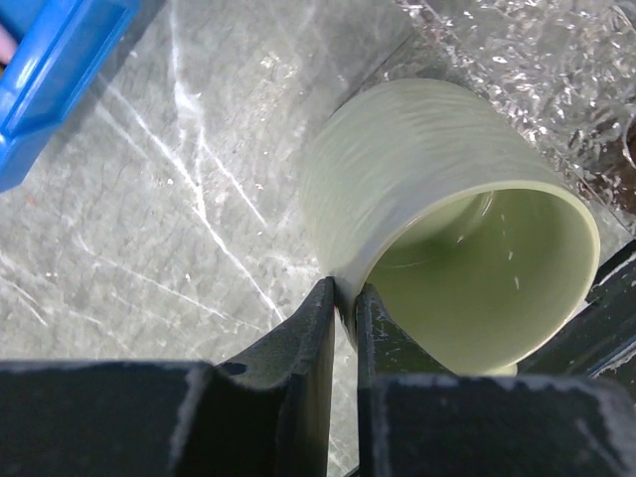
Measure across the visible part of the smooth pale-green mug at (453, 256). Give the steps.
Actual span: about 12.4 cm
Edges: (332, 118), (535, 349)
Span in the image = sqrt((535 - 332)^2 + (349 - 118)^2) = 308 px
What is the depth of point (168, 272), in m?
0.267
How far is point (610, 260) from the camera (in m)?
0.289
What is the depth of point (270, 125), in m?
0.235
